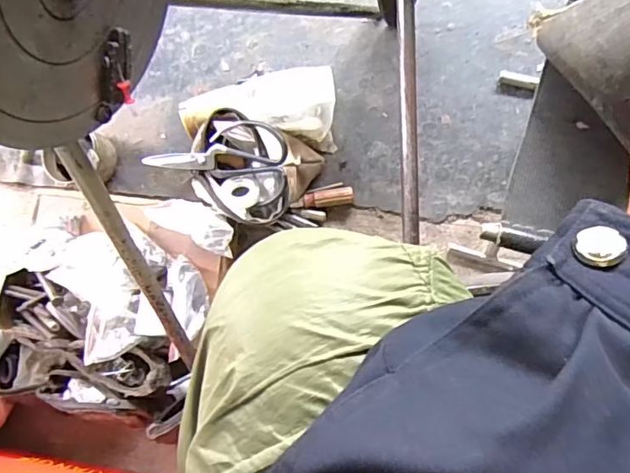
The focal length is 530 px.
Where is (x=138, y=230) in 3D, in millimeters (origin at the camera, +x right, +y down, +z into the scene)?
(-205, -7, 617)

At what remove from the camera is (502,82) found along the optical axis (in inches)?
25.91

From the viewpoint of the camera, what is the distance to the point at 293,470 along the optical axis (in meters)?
0.196

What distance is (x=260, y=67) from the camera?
0.693 metres

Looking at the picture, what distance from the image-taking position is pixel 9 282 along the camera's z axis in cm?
58.7

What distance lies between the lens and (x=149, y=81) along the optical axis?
2.313 feet

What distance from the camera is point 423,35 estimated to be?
2.233 feet

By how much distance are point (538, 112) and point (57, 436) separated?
687 mm

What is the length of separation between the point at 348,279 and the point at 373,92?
0.472m

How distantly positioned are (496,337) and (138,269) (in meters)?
0.315

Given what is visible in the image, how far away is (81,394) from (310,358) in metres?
0.435

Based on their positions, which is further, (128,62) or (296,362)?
(128,62)

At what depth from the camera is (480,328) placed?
7.94 inches

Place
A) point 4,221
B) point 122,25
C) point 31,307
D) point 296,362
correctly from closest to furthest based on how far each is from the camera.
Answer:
point 296,362
point 122,25
point 31,307
point 4,221

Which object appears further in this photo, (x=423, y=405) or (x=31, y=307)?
(x=31, y=307)

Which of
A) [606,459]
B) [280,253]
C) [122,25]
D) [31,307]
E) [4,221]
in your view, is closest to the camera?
[606,459]

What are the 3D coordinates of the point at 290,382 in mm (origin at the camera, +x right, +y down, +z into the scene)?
(-11, 65, 234)

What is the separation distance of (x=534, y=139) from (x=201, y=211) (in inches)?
13.87

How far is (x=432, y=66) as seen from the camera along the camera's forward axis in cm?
67.7

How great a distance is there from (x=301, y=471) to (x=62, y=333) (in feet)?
1.510

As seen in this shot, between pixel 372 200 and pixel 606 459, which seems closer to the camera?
pixel 606 459

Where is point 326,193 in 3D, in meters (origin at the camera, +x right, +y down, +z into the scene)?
(0.014, -0.053, 0.659)

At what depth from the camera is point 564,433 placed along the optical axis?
0.161 metres
